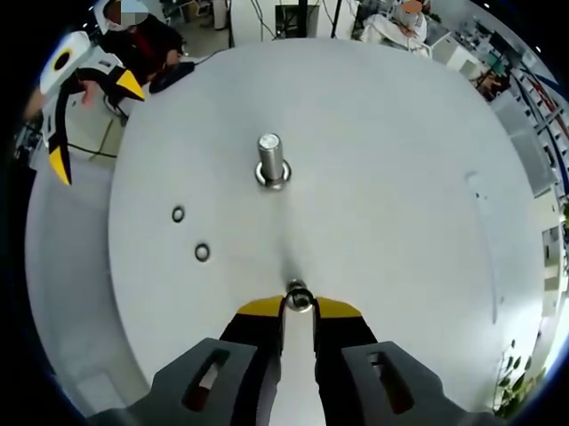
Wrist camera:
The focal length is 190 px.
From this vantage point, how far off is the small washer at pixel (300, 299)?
roughly 12.5 centimetres
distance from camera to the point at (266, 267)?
roughly 17.6 centimetres
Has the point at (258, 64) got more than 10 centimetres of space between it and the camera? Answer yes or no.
yes
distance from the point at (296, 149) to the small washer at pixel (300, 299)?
roughly 16.2 centimetres
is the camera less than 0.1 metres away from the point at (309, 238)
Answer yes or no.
no
